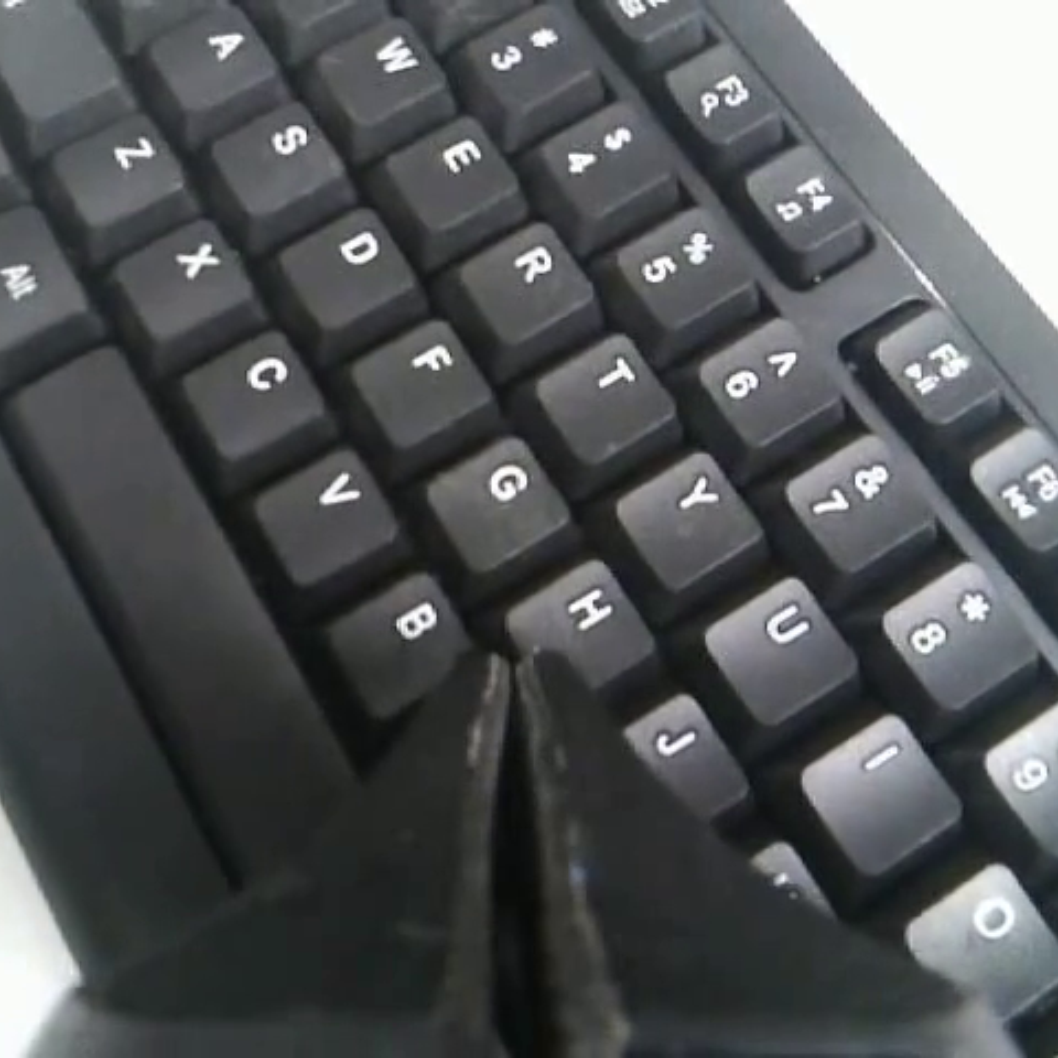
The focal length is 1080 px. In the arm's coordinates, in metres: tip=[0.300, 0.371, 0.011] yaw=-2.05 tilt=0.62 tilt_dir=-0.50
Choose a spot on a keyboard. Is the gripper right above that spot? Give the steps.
Keyboard: pixel (314, 347)
Going straight down, the gripper lands at: (509, 791)
Gap right in the picture ≈ -0.026 m
Gap up in the picture ≈ 0.054 m
Picture right, in the arm's axes = (cos(yaw), sin(yaw)) = (cos(-2.05), sin(-2.05)) = (-0.461, -0.887)
Picture up, in the arm's axes = (-sin(yaw), cos(yaw)) = (0.887, -0.461)
Move = gap right * picture right + gap up * picture up = -0.026 * (-0.461, -0.887) + 0.054 * (0.887, -0.461) = (0.060, -0.002) m
New position = tip + move = (0.300, 0.371) + (0.060, -0.002) = (0.360, 0.369) m
Distance to move = sqrt(0.060^2 + (-0.002)^2) = 0.060 m
Lined up (within 0.02 m)? 0.060 >= 0.02, so no
